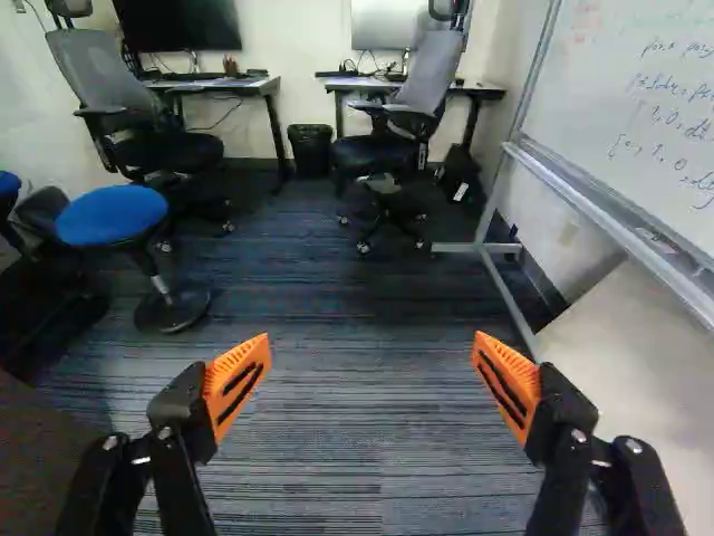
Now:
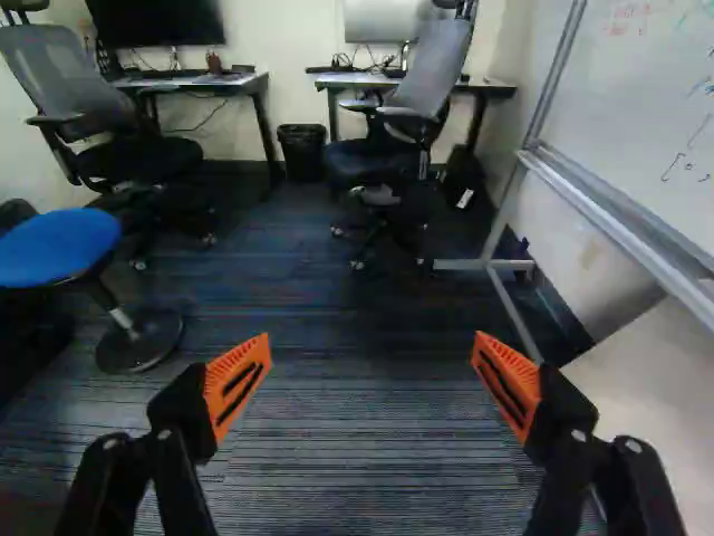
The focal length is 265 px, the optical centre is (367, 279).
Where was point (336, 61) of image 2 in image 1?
[343, 67]
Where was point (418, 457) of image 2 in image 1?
[419, 399]
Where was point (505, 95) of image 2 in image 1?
[497, 97]
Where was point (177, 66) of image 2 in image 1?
[197, 70]
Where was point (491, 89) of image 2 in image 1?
[484, 92]
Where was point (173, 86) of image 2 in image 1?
[198, 87]
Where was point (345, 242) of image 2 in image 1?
[352, 229]
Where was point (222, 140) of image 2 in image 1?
[236, 138]
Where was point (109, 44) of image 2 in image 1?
[134, 48]
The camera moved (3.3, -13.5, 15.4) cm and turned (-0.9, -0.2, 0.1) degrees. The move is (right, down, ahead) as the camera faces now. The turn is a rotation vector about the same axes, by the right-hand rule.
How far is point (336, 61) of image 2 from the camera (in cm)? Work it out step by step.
Match in image 1: (343, 67)
Lens distortion: small
With the camera's turn undone = (343, 67) rotated by (0.9, 0.2, -0.1) degrees = (343, 60)
Parallax in x = 343 - 336 = 7 px, too small to triangulate
Estimated depth ≈ 184.5 cm
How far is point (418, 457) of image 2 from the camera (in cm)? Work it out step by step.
Match in image 1: (419, 399)
Lens distortion: small
With the camera's turn undone = (419, 399) rotated by (0.9, 0.2, -0.1) degrees = (420, 394)
Parallax in y = 394 - 457 = -63 px
Pixels from centre = 394 - 279 = 115 px
Depth = (focal length * move down - pixels from centre * move ahead) / parallax = (265 * (-13.5) - 115 * 15.4) / (-63) = (-3577.5 - 1771) / (-63) = -5348.5 / (-63) = 84.9 cm
